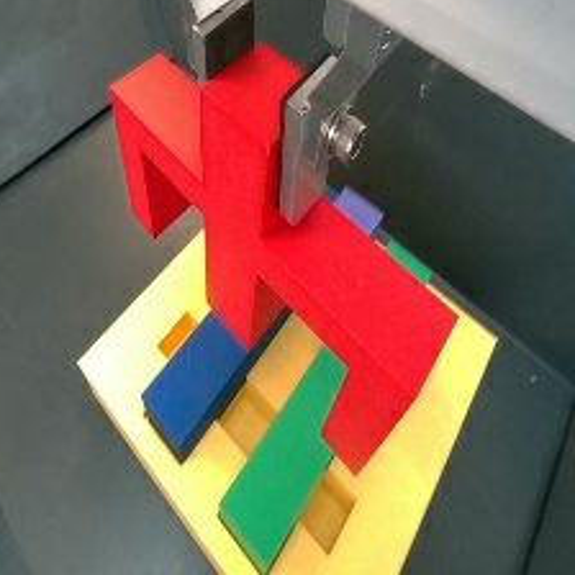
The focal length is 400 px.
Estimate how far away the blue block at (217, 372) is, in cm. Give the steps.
Actual size ~ 4.7 cm
Edge pixels: (182, 344), (238, 389)
Size in the image = sqrt((238 - 182)**2 + (389 - 344)**2) = 72 px
Depth = focal length * actual size / size in the image = 400 * 4.7 / 72 = 26.1 cm
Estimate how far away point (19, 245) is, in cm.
41.1
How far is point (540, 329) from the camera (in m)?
0.353
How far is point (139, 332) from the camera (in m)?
0.310
